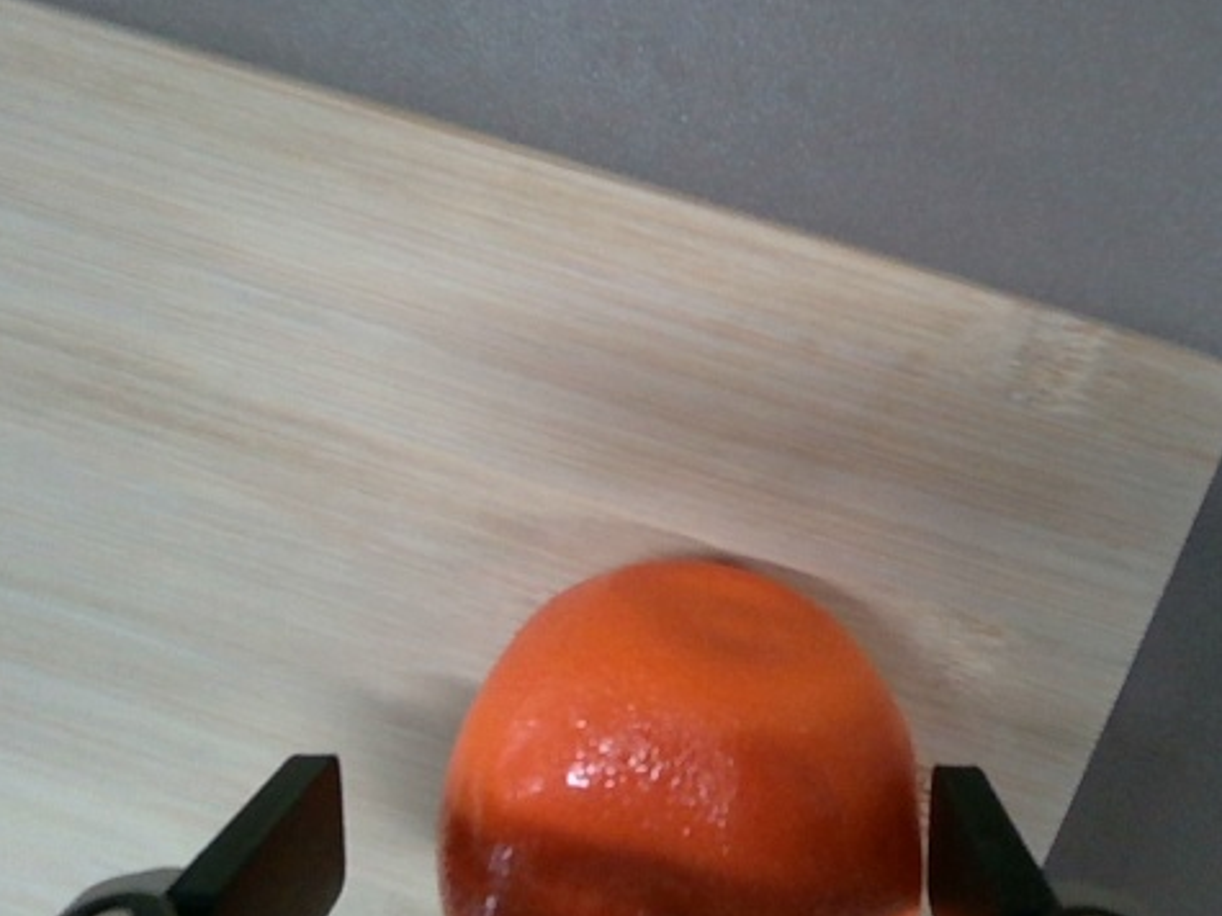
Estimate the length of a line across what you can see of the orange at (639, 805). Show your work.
Physical size ≈ 7.0 cm
Edges: (446, 805), (917, 805)
Size in the image = 917 − 446 = 471 px
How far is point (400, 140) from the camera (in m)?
0.17
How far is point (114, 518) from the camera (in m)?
0.19
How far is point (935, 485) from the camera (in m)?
0.17
